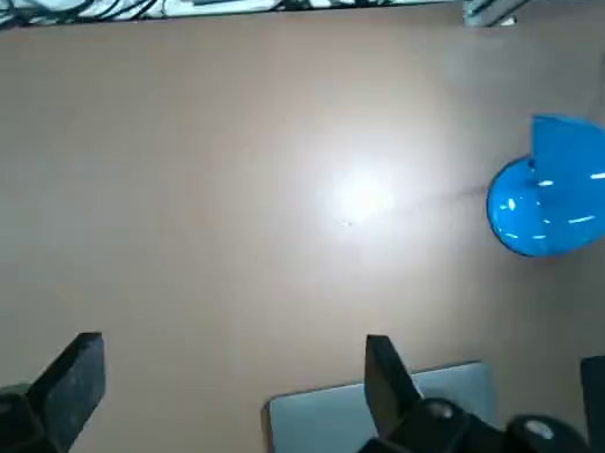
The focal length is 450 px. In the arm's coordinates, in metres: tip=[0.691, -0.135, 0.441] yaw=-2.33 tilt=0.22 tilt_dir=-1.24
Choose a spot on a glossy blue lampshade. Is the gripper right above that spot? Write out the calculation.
Glossy blue lampshade: pixel (555, 200)
Spot straight below the gripper: (226, 257)
Error right in the picture ≈ 0.251 m
Error up in the picture ≈ 0.059 m
Picture right, in the arm's axes = (cos(yaw), sin(yaw)) = (cos(-2.33), sin(-2.33)) = (-0.688, -0.725)
Picture up, in the arm's axes = (-sin(yaw), cos(yaw)) = (0.725, -0.688)
Move = error right × picture right + error up × picture up = 0.251 × (-0.688, -0.725) + 0.059 × (0.725, -0.688) = (-0.130, -0.223) m
New position = tip + move = (0.691, -0.135) + (-0.130, -0.223) = (0.561, -0.358) m
Distance to move = √((-0.130)² + (-0.223)²) = 0.258 m
Lined up (within 0.02 m)? 0.258 ≥ 0.02, so no
